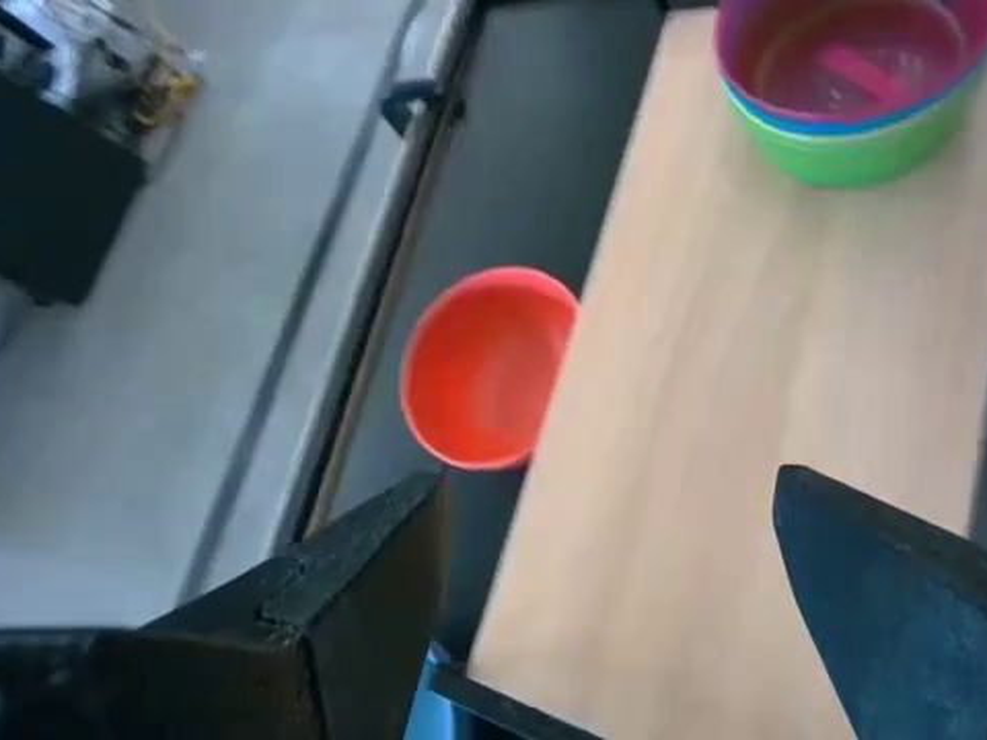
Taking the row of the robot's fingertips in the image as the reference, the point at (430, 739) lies below it.
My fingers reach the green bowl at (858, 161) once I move 13 cm to the right, 4 cm up and 22 cm forward.
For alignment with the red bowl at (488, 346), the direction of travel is left.
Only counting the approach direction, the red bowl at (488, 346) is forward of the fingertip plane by 42 cm.
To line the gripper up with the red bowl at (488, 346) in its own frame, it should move 6 cm to the left and 10 cm down.
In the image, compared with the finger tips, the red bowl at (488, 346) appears higher.
